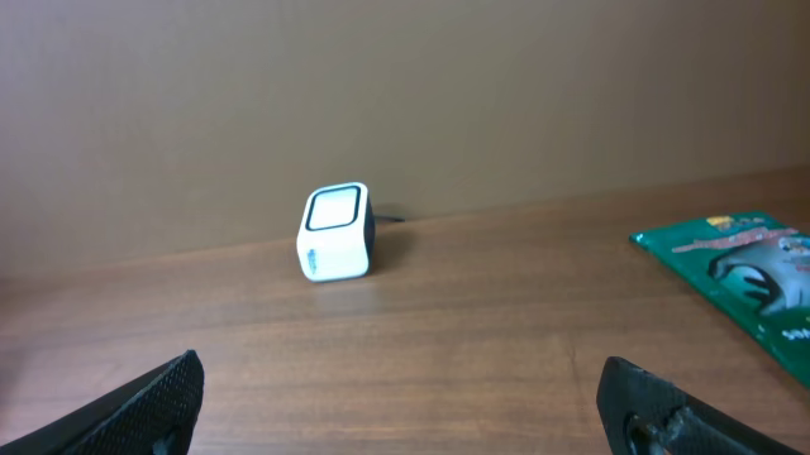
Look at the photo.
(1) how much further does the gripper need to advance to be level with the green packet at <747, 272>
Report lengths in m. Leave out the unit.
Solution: 0.241
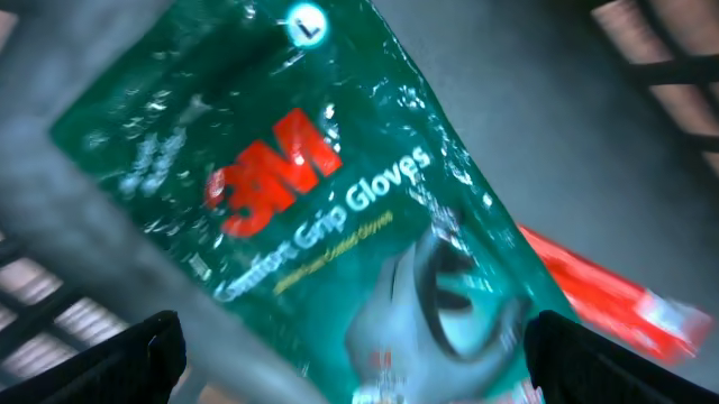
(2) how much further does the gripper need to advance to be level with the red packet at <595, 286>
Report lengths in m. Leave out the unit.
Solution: 0.071
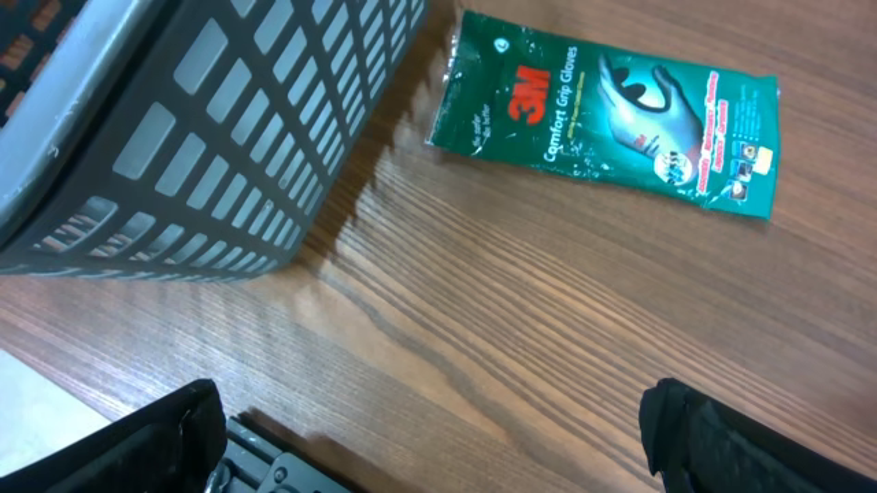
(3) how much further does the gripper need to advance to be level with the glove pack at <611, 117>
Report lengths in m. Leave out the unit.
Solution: 0.322
